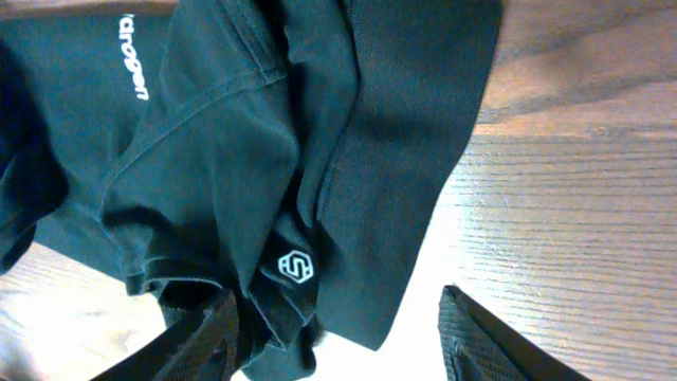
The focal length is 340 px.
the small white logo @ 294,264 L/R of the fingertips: left
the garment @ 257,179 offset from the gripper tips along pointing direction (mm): 97
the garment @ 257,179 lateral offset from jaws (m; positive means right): -0.042
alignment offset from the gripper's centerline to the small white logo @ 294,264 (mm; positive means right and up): (-22, -41)
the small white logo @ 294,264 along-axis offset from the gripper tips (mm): 78
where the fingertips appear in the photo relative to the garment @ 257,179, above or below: below
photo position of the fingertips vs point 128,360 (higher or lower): higher
